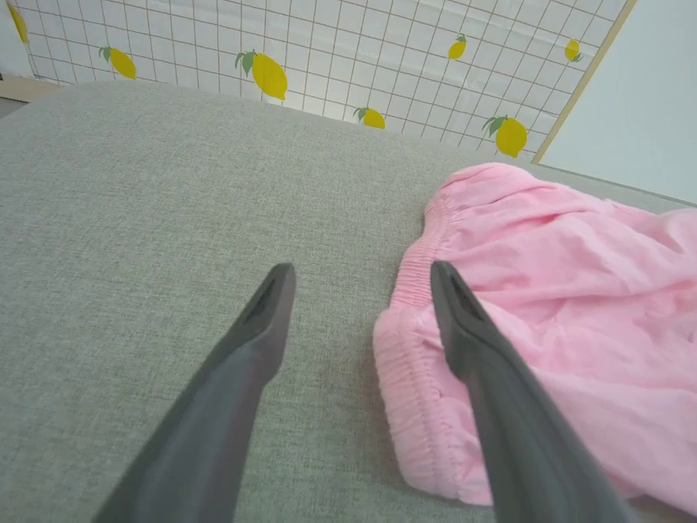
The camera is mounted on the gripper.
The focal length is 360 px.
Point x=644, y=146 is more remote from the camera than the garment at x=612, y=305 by 84.1 cm.
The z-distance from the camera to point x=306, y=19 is 71.2 cm.
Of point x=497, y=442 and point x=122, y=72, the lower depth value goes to point x=497, y=442.
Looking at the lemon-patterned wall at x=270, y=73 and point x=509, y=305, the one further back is the lemon-patterned wall at x=270, y=73.
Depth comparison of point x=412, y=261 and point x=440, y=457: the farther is point x=412, y=261.
